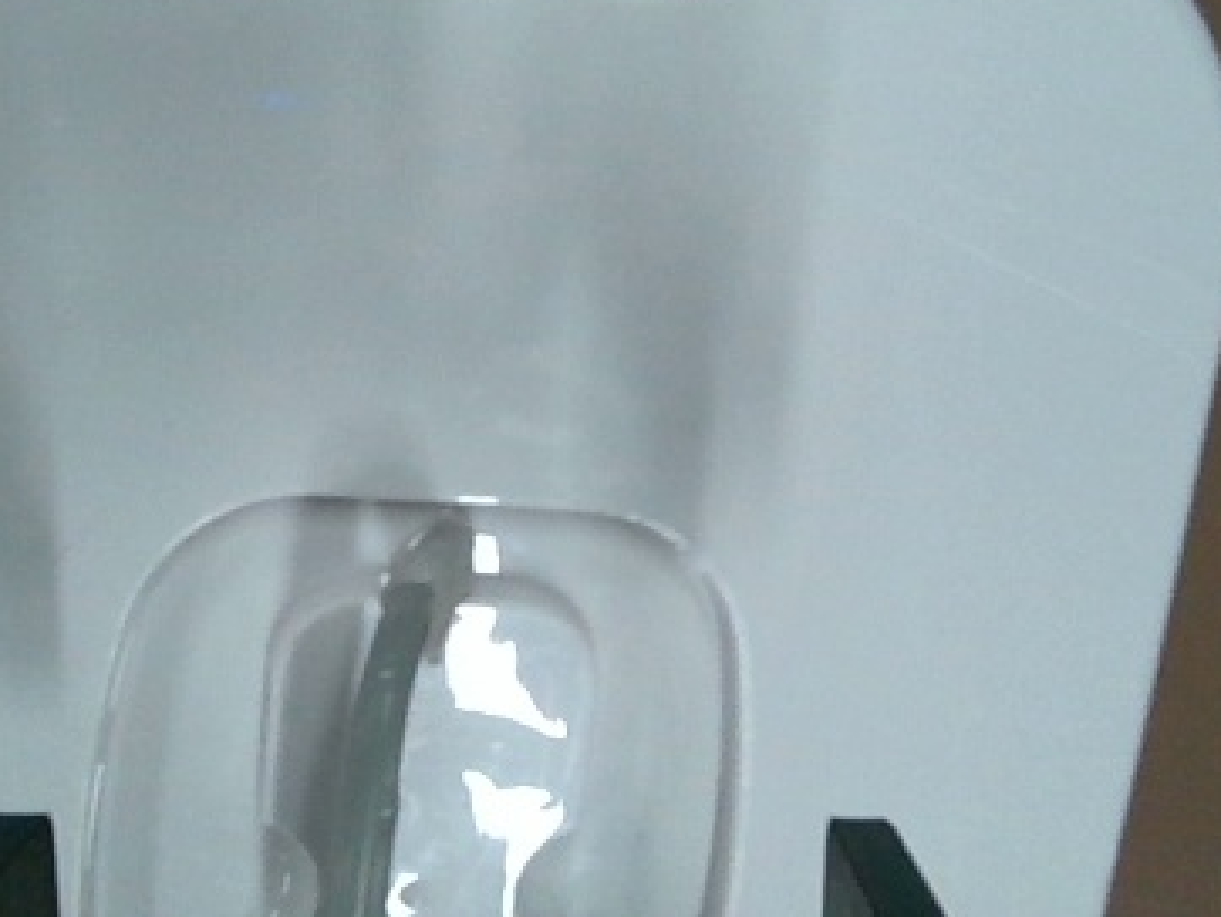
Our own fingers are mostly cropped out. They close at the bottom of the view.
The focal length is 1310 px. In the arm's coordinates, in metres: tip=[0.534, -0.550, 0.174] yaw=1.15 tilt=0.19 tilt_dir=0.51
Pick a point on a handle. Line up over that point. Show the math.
Handle: pixel (369, 834)
Where the gripper would land: (414, 721)
Gap right in the image ≈ -0.008 m
Gap up in the image ≈ -0.019 m
Image right, in the arm's axes = (cos(yaw), sin(yaw)) = (cos(1.15), sin(1.15)) = (0.408, 0.913)
Image up, in the arm's axes = (-sin(yaw), cos(yaw)) = (-0.913, 0.408)
Move = gap right × image right + gap up × image up = -0.008 × (0.408, 0.913) + (-0.019) × (-0.913, 0.408) = (0.014, -0.015) m
Goal = tip + move = (0.534, -0.550) + (0.014, -0.015) = (0.548, -0.565) m
Distance to move = √(0.014² + (-0.015)²) = 0.021 m
Lined up to begin with (within 0.02 m)? 0.021 ≥ 0.02, so no
